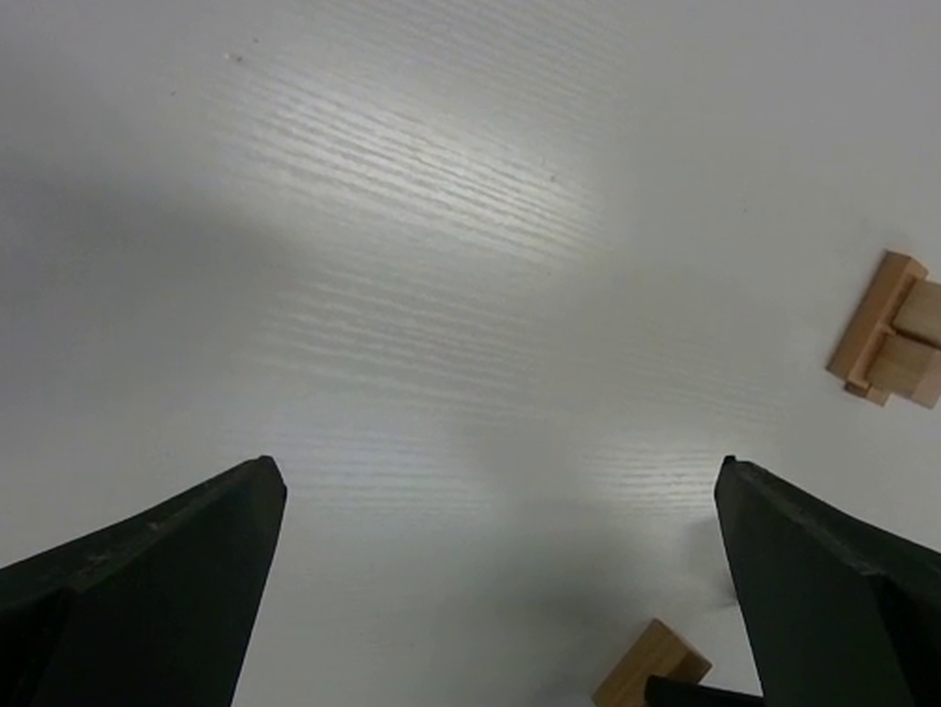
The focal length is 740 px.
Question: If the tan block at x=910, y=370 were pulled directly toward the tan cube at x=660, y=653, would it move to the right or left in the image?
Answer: Left

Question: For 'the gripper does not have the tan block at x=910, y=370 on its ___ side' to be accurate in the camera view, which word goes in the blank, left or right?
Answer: Left

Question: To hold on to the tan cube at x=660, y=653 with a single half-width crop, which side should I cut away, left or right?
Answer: Left

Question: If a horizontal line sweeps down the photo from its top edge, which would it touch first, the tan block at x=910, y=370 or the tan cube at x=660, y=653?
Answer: The tan block

